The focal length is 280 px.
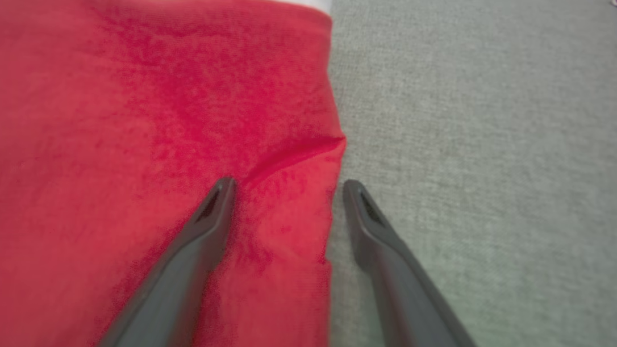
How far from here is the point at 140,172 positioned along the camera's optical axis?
0.346ft

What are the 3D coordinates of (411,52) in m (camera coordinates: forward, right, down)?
(0.143, 0.050, -0.059)

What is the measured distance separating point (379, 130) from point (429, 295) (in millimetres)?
68

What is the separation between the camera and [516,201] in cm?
9.8

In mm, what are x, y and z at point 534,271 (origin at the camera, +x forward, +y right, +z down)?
(85, 71, 31)

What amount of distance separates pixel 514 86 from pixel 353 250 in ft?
0.350

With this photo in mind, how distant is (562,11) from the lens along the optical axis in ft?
0.552

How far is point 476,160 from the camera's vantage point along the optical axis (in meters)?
0.107

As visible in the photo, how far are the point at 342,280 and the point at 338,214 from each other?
0.078ft

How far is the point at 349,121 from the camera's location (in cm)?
11.9

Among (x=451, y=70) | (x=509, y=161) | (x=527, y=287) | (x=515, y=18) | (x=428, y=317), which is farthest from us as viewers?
(x=515, y=18)

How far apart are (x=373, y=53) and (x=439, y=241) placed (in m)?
0.097

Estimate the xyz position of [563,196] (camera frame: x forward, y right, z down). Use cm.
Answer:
(9.8, 8.9, 0.8)

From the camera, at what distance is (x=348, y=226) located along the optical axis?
9.6 cm

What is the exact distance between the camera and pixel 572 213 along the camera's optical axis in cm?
9.5

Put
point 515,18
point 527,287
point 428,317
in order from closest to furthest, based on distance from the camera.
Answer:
point 428,317, point 527,287, point 515,18

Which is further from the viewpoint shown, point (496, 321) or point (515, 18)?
point (515, 18)

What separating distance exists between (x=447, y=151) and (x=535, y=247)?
4.3cm

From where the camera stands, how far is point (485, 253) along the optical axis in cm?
8.9

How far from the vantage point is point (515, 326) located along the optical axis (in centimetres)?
7.8

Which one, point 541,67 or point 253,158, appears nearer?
point 253,158

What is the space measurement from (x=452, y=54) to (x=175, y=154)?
138 millimetres

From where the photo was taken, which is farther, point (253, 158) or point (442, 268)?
point (253, 158)
